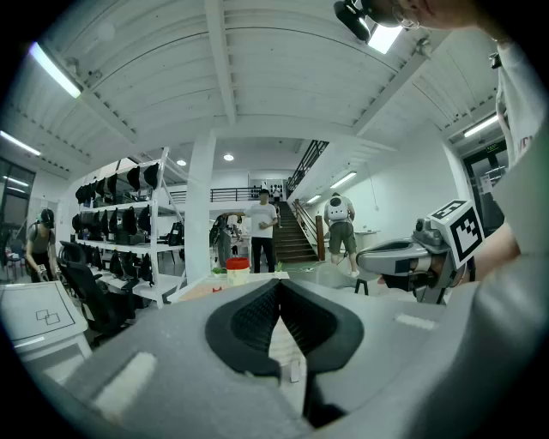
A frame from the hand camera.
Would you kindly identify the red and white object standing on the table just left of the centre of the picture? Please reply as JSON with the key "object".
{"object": "bucket"}
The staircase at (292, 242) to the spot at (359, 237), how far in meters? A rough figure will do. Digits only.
2.1
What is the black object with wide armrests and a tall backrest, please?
An office chair
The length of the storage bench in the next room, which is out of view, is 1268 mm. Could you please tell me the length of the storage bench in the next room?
The storage bench in the next room is 1268 mm long.
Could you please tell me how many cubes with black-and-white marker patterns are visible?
One cube
